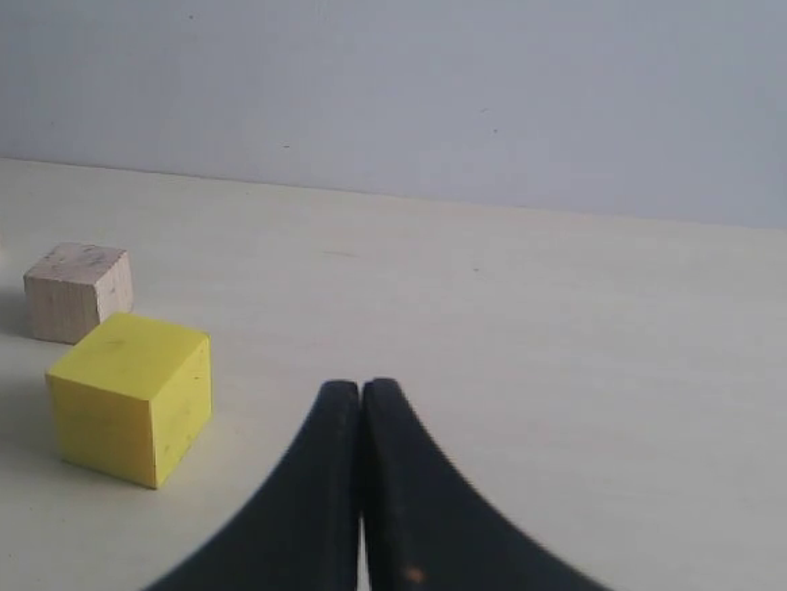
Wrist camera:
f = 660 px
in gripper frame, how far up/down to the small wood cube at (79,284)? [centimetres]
down: 10.0

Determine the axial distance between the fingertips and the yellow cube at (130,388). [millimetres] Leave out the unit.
185

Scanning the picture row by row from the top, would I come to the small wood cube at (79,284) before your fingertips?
yes

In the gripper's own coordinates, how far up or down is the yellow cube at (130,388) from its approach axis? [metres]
down: 0.108

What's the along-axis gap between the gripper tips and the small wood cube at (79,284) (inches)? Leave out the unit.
11.6

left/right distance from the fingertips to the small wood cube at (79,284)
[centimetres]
left: 17.2

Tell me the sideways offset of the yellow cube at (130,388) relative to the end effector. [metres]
left: 0.108

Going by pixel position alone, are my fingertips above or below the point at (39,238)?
below

